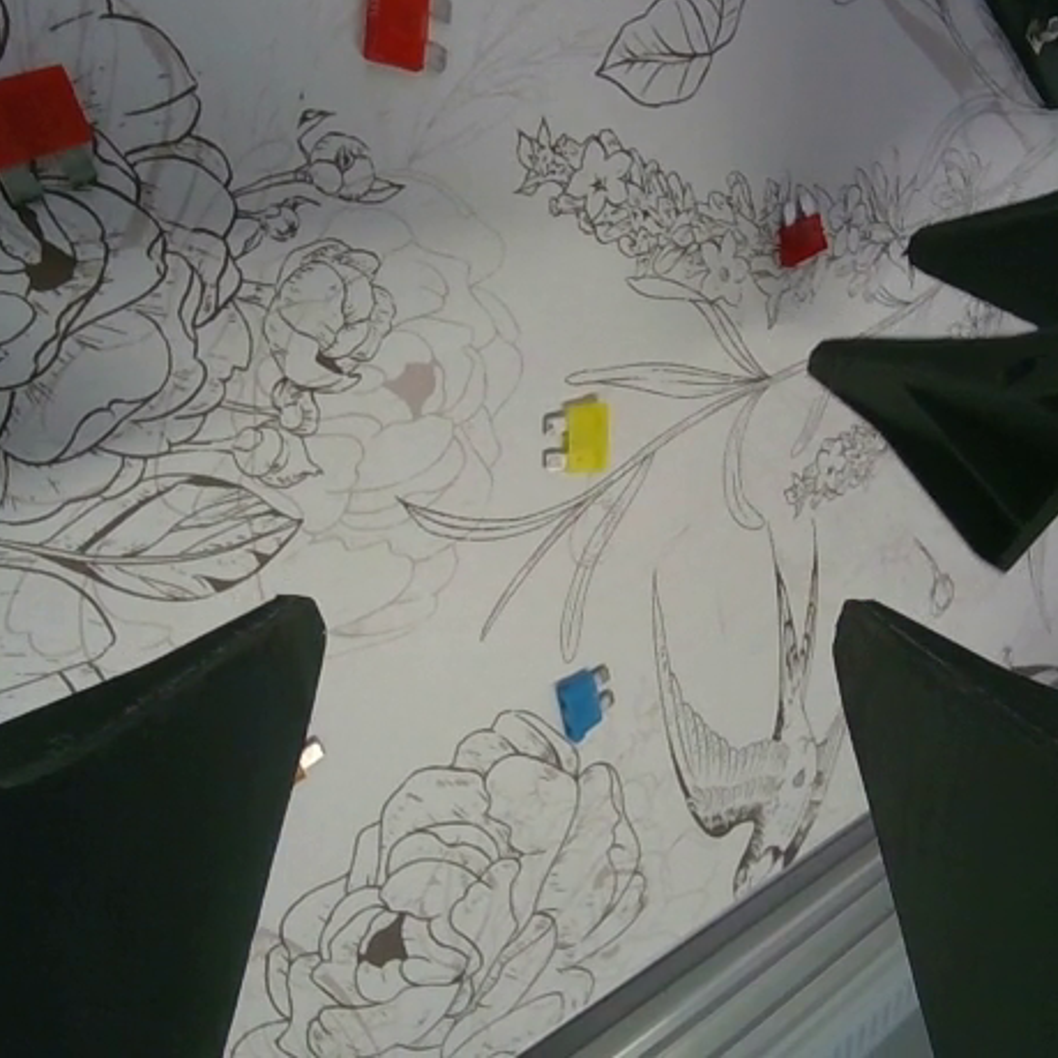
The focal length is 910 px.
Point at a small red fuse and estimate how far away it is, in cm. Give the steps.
Location: (800, 233)
Endpoints: (804, 197), (804, 261)
Apparent span = 261 - 197 = 64 px
Physical span ~ 2.0 cm
Distance from the camera = focal length * physical span / apparent span = 910 * 2.0 / 64 = 28.4 cm
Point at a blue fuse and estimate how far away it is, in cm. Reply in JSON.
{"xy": [586, 694], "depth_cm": 27.2}
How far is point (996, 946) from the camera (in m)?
0.092
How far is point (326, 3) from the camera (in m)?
0.177
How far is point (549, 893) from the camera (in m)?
0.286
